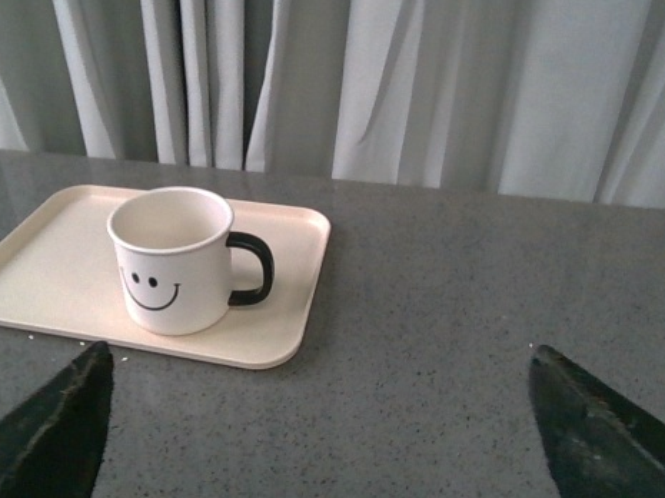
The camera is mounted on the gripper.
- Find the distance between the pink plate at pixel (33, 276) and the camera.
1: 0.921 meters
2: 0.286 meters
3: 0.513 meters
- 3: 0.513 meters
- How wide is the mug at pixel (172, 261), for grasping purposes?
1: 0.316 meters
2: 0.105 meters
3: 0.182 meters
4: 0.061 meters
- 2: 0.105 meters
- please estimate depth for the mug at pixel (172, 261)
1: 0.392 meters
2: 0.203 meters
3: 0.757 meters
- 1: 0.392 meters
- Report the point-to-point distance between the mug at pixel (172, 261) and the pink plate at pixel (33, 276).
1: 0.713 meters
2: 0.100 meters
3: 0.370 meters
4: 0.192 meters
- 4: 0.192 meters
